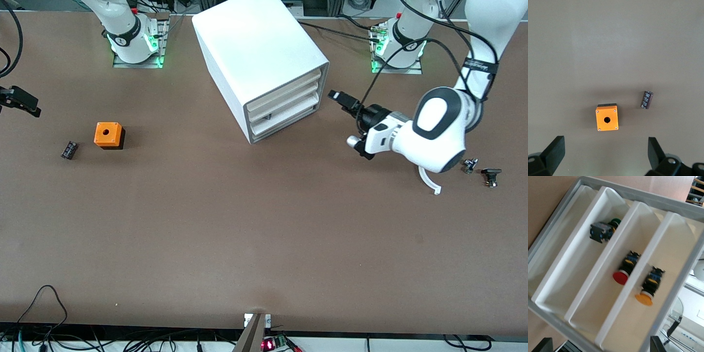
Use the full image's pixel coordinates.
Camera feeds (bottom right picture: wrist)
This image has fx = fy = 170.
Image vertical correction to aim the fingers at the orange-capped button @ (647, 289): Up
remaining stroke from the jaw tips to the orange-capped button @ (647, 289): 18.8 cm
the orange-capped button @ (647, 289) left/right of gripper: Right
